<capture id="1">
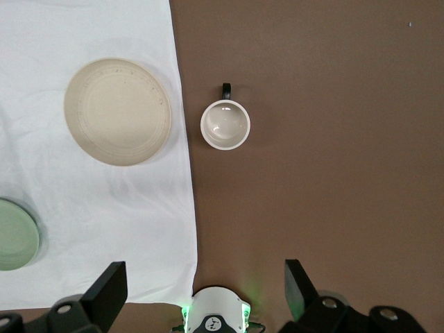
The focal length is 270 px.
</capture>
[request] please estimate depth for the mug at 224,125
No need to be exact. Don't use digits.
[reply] Sixty centimetres
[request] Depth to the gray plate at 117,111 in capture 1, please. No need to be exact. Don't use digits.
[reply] Fifty-nine centimetres
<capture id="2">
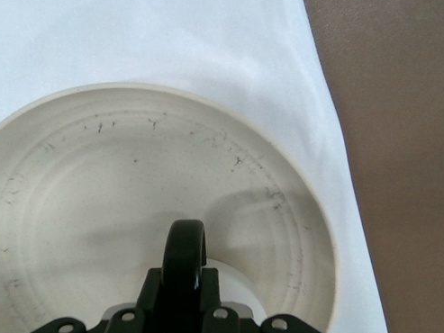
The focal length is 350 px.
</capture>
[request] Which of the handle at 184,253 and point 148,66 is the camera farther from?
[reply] Point 148,66
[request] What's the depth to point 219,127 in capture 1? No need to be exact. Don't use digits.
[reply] Sixty centimetres
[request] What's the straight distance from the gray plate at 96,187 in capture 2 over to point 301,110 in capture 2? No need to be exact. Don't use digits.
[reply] Thirteen centimetres
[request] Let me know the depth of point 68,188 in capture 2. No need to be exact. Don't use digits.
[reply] Twenty-two centimetres
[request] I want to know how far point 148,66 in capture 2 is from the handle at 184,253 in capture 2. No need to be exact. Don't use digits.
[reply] Eleven centimetres
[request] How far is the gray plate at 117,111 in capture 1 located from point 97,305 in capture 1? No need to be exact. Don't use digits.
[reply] Fifty-four centimetres
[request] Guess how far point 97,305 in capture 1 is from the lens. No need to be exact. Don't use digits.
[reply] Twelve centimetres
